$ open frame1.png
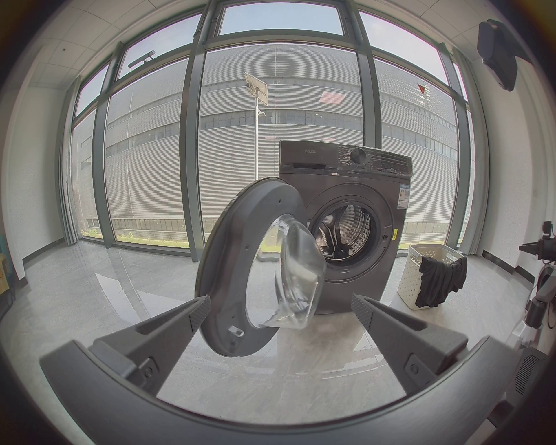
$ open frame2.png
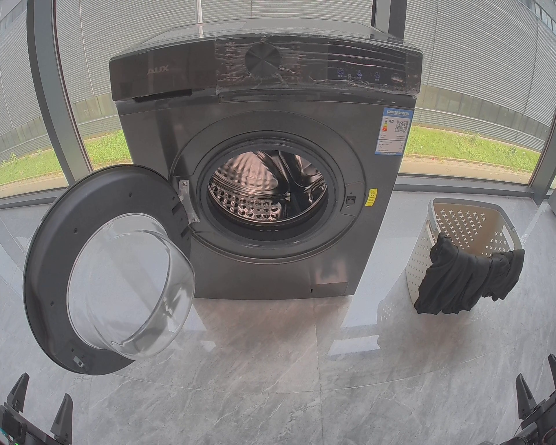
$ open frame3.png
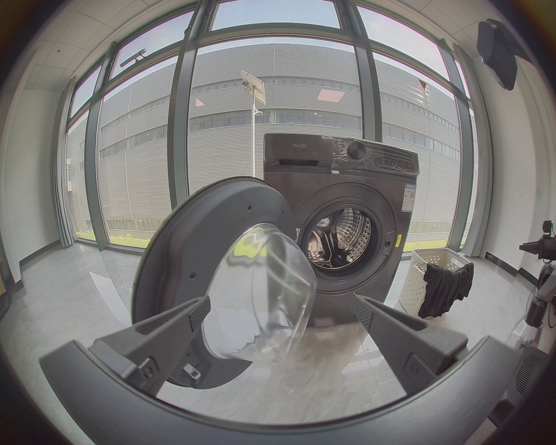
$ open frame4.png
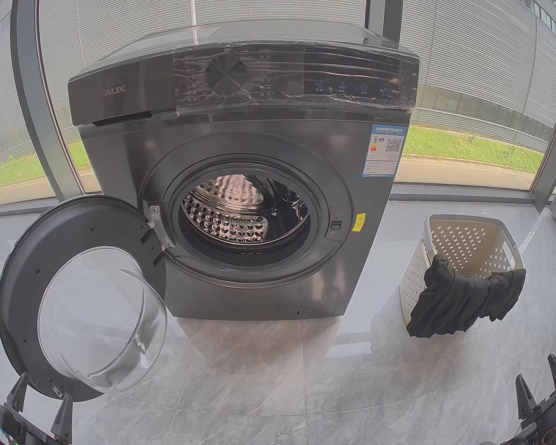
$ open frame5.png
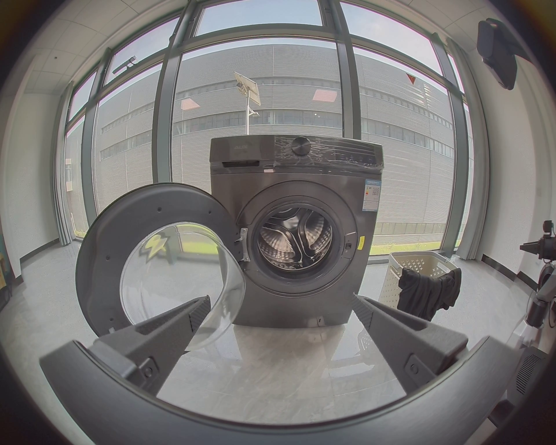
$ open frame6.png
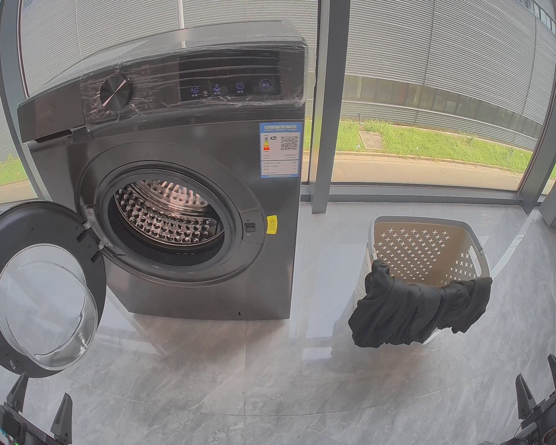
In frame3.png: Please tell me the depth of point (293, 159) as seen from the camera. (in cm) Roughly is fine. Maybe 43cm.
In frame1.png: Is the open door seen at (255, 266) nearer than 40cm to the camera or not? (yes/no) Yes.
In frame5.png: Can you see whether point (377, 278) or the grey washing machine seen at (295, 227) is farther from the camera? That would be point (377, 278).
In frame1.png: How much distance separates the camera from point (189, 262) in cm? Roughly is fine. About 123cm from the camera.
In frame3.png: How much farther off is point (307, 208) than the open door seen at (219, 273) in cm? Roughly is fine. Just about 29cm.
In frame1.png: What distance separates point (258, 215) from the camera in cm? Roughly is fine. It's 25cm away.
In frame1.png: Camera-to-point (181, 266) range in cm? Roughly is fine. Depth: 115cm.
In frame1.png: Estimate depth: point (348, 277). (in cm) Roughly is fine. Its depth is about 64cm.
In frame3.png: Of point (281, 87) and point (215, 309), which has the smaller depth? Point (215, 309), it seems.
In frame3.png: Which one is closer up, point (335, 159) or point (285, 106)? That would be point (335, 159).
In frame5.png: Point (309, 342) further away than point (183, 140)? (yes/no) No.
